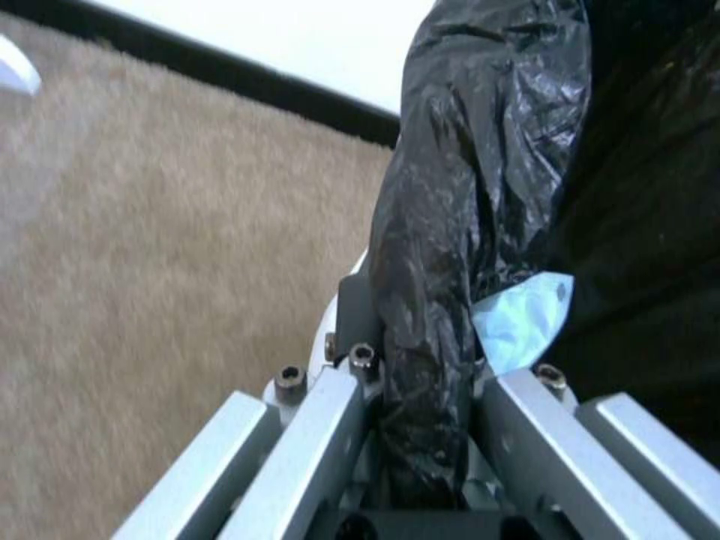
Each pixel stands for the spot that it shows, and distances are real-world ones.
direct distance pixel [277, 496]–pixel [243, 82]: 61 centimeters.
pixel [13, 229] depth: 40 centimeters.
pixel [243, 82] distance from viewpoint: 58 centimeters.
distance pixel [256, 57] to pixel [142, 303]: 33 centimeters.
pixel [13, 229] → pixel [119, 163] length: 12 centimeters.
pixel [119, 163] depth estimate: 48 centimeters.
measured depth of pixel [256, 57]: 56 centimeters.
